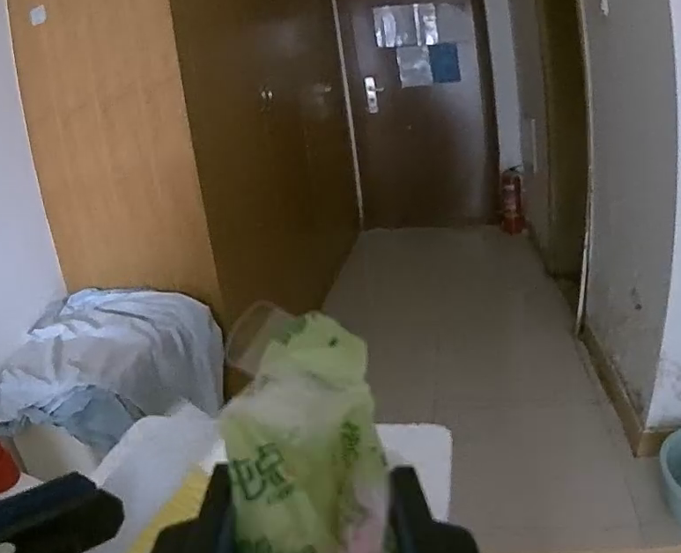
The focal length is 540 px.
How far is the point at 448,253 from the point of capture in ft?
10.98

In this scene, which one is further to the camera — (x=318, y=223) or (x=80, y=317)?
(x=318, y=223)

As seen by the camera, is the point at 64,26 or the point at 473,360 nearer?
the point at 64,26

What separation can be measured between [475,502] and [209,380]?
840mm

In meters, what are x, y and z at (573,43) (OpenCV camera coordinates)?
(1.110, -1.139, 2.252)

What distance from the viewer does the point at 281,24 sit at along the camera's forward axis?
7.577ft

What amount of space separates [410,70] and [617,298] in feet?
8.04

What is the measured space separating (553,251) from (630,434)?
141.3 cm

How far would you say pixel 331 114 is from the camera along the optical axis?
323.4cm

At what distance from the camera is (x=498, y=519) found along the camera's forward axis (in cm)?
130.3

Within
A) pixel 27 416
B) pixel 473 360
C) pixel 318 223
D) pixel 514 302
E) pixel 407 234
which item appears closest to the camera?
pixel 27 416

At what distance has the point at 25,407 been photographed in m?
1.21

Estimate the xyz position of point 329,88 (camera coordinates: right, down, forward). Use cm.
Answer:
(-5.6, -116.8, 321.2)

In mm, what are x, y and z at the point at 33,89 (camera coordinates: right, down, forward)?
(-961, -628, 1454)

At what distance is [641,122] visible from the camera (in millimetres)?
1327

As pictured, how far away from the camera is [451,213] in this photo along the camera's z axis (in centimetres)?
387.9

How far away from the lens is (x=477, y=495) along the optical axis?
4.589 ft

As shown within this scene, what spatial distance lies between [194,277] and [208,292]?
63 mm

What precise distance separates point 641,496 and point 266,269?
4.873 feet

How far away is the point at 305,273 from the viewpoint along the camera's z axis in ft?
8.19

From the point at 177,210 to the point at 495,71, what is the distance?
2.78m

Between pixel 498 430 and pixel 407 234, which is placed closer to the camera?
pixel 498 430

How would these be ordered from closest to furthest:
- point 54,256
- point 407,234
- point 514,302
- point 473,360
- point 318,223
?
1. point 54,256
2. point 473,360
3. point 514,302
4. point 318,223
5. point 407,234
